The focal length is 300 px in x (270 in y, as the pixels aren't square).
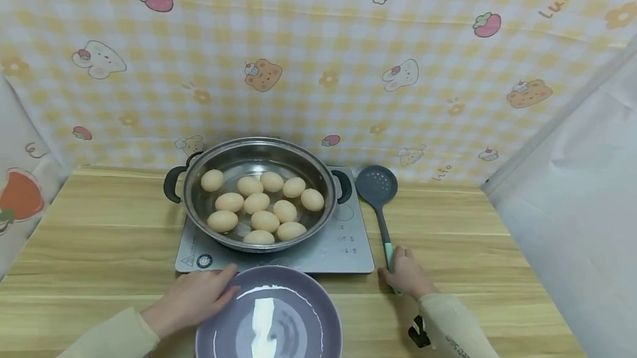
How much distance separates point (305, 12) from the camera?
0.420m

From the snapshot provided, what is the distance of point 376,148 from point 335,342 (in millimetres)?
443

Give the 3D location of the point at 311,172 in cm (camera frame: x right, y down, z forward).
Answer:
(-1.6, -1.7, 62.5)

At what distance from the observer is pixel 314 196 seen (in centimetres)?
56.6

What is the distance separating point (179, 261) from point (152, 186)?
22.7 cm

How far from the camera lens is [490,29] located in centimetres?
49.8

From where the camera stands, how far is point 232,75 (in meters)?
0.494

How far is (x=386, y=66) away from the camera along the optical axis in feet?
1.715

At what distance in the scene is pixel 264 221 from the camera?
0.515 m

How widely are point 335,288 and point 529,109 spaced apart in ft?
1.810

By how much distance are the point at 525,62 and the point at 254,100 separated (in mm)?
494

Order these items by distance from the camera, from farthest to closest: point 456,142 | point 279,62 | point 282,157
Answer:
point 456,142 > point 282,157 > point 279,62

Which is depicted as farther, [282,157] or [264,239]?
[282,157]

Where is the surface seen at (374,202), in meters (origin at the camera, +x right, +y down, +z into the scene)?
(0.128, 0.059, 0.700)

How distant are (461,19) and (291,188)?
0.424 metres

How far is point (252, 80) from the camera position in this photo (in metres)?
0.507

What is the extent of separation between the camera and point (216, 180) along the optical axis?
0.560 meters

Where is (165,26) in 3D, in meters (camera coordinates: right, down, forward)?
(-0.229, -0.254, 0.417)

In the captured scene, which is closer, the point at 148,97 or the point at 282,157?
the point at 148,97

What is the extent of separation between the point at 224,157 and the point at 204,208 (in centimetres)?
12.4

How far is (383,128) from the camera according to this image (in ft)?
2.140

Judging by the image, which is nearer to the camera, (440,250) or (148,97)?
(148,97)

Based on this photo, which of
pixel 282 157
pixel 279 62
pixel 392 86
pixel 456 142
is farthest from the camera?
pixel 456 142
